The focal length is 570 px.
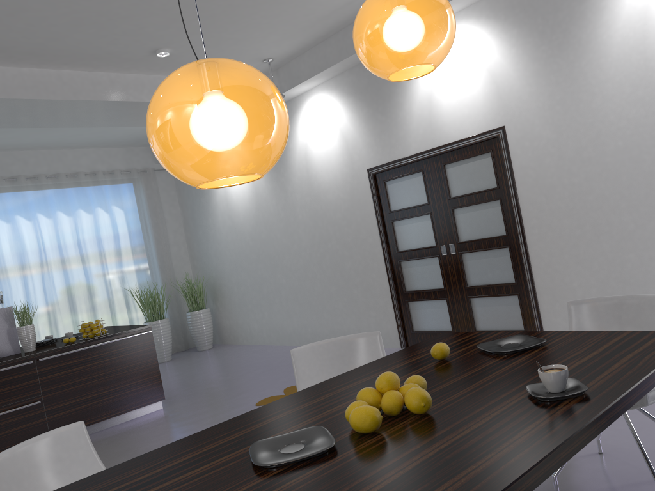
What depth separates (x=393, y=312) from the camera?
6424mm

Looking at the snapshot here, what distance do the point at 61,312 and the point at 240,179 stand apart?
308 inches

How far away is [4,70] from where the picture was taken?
17.3 feet

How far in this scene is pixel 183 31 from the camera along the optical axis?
5236 mm

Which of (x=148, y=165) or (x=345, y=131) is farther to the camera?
(x=148, y=165)

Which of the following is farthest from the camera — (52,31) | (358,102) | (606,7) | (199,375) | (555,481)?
(199,375)

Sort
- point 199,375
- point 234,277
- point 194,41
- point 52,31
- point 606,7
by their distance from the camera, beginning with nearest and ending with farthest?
point 606,7, point 52,31, point 194,41, point 199,375, point 234,277

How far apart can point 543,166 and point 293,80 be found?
3139 mm

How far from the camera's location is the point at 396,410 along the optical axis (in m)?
1.66

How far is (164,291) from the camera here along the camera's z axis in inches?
349

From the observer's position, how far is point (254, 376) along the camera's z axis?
6.38m

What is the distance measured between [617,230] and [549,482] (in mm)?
2488

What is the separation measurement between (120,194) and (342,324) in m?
4.42

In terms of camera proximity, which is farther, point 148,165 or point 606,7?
point 148,165

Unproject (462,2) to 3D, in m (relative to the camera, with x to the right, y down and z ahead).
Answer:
(1.20, -2.16, 5.04)

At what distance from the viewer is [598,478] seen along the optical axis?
267cm

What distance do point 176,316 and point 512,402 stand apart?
8460mm

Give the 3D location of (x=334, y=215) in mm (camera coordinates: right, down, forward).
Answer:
(82, -363, 6924)

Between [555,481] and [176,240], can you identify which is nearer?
[555,481]

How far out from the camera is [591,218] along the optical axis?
4.62 metres

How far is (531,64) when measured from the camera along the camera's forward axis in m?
4.80

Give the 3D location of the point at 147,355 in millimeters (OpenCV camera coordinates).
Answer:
(-1784, 1087, 5620)

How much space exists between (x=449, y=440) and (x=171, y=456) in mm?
844
